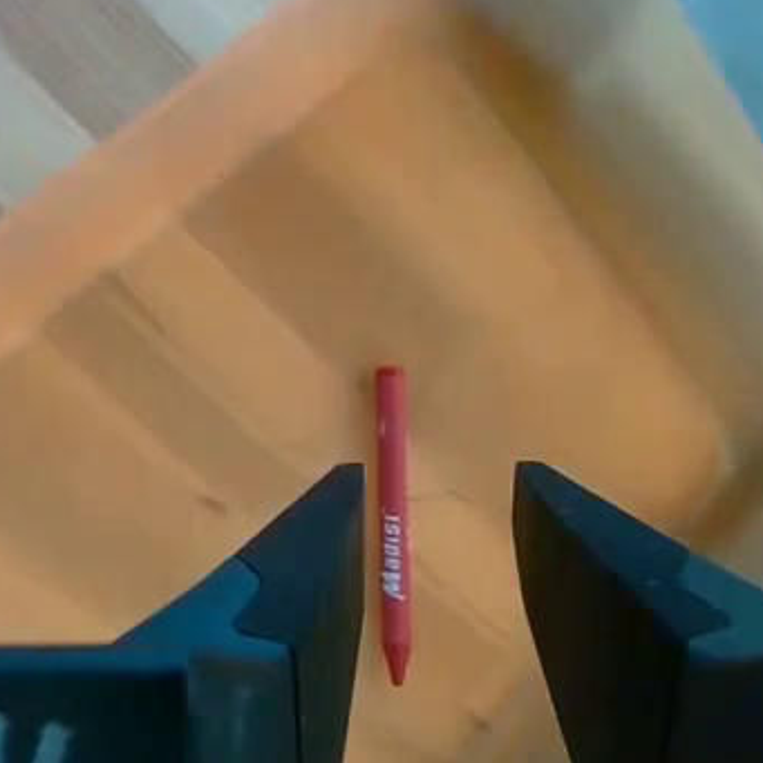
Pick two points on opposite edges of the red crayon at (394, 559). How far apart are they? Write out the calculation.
Real size ≈ 8.7 cm
Edges: (391, 367), (397, 683)
Apparent size = √((397 − 391)² + (683 − 367)²) = 316 px
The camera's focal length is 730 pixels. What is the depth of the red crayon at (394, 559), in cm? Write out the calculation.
Distance from the camera = focal length × real size / apparent size = 730 × 8.7 / 316 = 20.1 cm
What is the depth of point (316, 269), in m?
0.20
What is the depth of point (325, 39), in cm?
19.5
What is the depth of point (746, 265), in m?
0.19
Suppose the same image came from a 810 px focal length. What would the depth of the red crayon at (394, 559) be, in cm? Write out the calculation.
Distance from the camera = focal length × real size / apparent size = 810 × 8.7 / 316 = 22.3 cm
